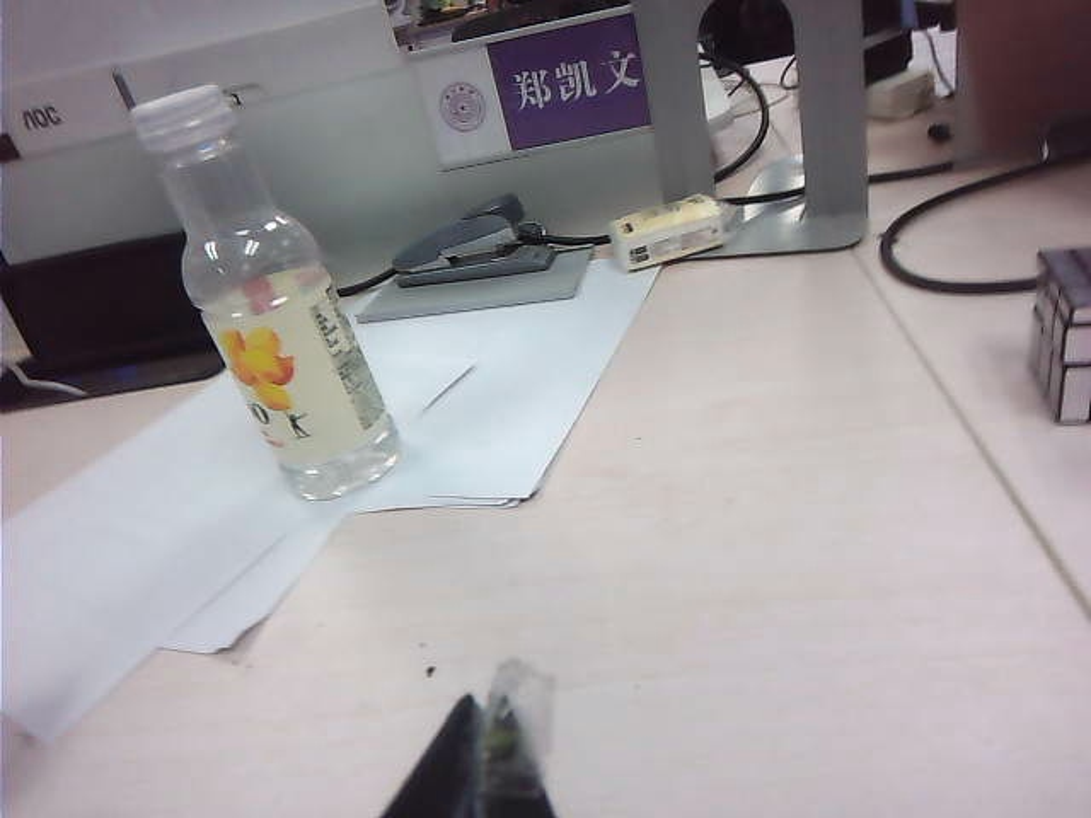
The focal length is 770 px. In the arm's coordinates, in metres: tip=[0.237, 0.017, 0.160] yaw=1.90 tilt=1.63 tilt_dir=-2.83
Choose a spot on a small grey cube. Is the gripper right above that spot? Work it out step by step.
Small grey cube: at (1066, 333)
Spot straight below the gripper: below the image
Error right in the image ≈ 0.193 m
Error up in the image ≈ 0.227 m
Image right, in the arm's axes = (cos(yaw), sin(yaw)) = (cos(1.90), sin(1.90)) = (-0.323, 0.946)
Image up, in the arm's axes = (-sin(yaw), cos(yaw)) = (-0.946, -0.323)
Move = error right × image right + error up × image up = 0.193 × (-0.323, 0.946) + 0.227 × (-0.946, -0.323) = (-0.277, 0.109) m
New position = tip + move = (0.237, 0.017) + (-0.277, 0.109) = (-0.040, 0.126) m
Length of the move = √((-0.277)² + 0.109²) = 0.298 m
Lined up (within 0.02 m)? 0.298 ≥ 0.02, so no
